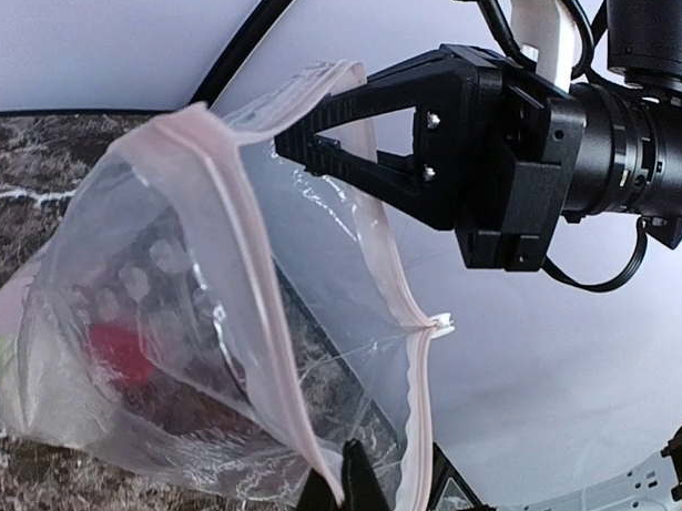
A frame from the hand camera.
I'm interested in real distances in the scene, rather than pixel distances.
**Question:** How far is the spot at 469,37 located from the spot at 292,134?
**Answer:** It's about 0.414 metres.

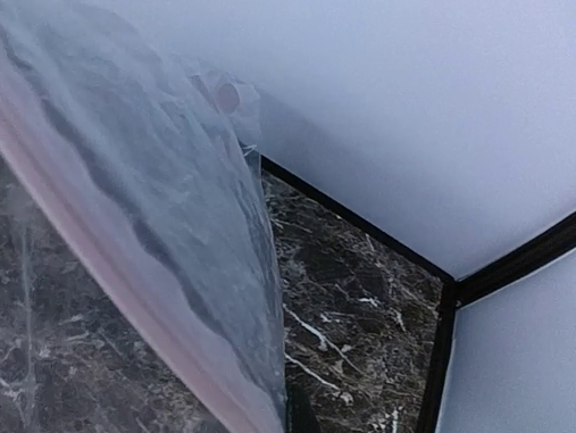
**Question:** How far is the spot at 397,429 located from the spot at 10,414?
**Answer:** It's about 0.390 metres.

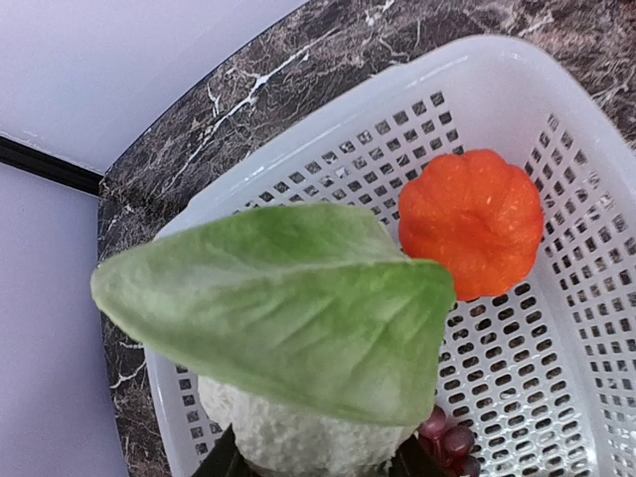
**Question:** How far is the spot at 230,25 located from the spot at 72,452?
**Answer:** It's about 0.599 metres.

